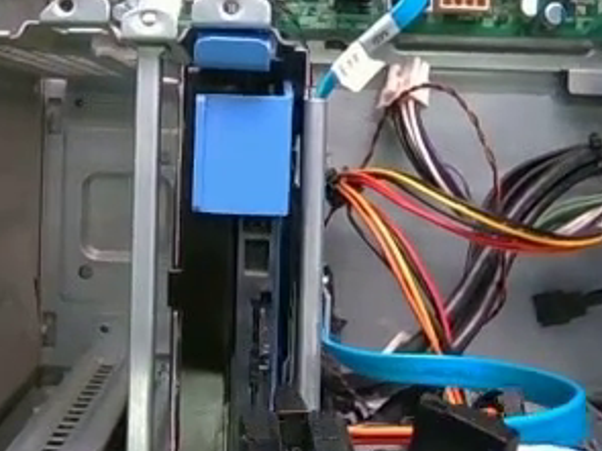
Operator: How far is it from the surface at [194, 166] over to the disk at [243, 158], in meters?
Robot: 0.011 m
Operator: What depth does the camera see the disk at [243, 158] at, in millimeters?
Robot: 178 mm
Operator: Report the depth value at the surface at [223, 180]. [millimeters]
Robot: 179 mm
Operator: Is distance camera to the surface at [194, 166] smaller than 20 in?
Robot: yes
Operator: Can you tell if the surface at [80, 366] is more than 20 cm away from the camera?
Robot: yes
